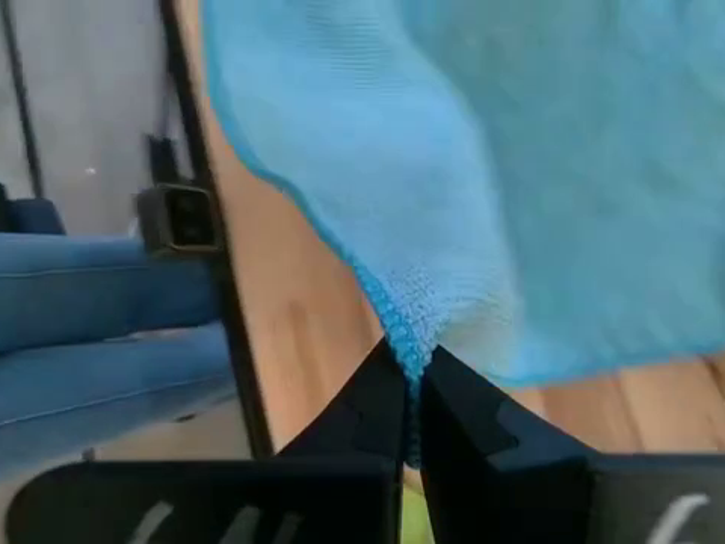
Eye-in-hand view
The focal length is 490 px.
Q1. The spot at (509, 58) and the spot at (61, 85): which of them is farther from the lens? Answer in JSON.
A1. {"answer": "spot at (61, 85)"}

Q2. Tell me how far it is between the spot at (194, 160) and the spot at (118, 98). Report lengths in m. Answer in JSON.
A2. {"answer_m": 1.471}

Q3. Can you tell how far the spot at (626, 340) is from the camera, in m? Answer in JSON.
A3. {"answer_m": 0.234}

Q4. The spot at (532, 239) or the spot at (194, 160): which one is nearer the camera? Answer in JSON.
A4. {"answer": "spot at (532, 239)"}

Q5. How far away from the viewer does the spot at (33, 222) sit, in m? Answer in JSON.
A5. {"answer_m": 1.060}

